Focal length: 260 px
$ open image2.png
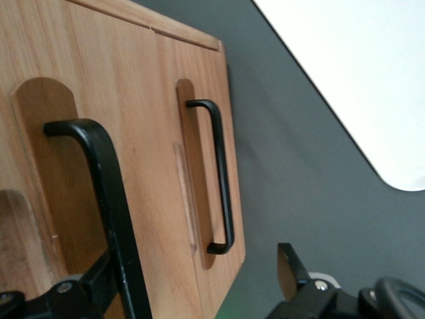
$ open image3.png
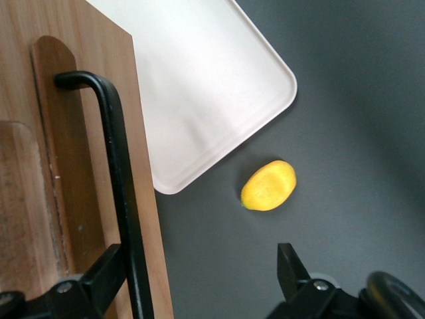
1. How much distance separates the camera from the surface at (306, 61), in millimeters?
around 352 millimetres
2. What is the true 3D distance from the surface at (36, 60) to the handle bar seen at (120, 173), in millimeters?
around 73 millimetres
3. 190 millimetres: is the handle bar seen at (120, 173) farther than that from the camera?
no
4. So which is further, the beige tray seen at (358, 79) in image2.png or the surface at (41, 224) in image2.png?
the beige tray seen at (358, 79) in image2.png
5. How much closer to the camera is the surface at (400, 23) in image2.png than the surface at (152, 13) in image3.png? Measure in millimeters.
117 millimetres
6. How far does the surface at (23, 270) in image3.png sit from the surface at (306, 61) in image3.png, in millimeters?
around 370 millimetres
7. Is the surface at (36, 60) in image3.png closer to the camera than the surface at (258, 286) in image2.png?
yes
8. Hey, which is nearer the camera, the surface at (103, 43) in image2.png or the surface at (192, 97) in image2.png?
the surface at (103, 43) in image2.png
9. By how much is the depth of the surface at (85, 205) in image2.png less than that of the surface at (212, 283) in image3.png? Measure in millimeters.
276 millimetres
